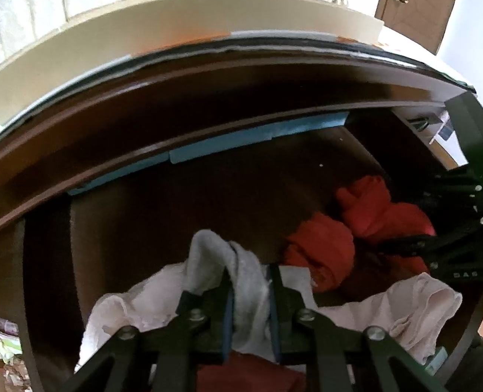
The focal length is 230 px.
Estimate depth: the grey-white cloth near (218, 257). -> 11.3 cm
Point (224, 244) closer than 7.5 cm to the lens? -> Nope
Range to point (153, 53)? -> 8.1 cm
